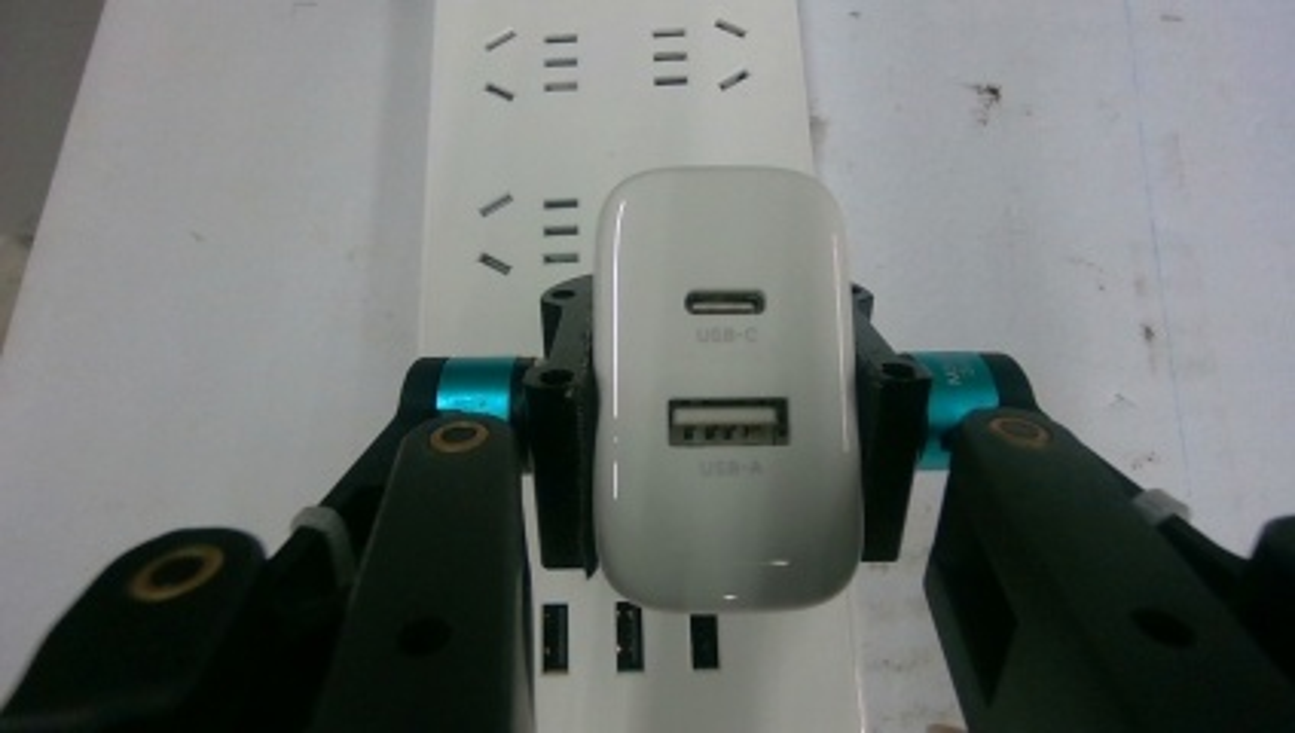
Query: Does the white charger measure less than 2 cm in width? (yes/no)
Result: No
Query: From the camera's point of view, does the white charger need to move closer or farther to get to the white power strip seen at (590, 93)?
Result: Farther
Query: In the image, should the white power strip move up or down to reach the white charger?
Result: Down
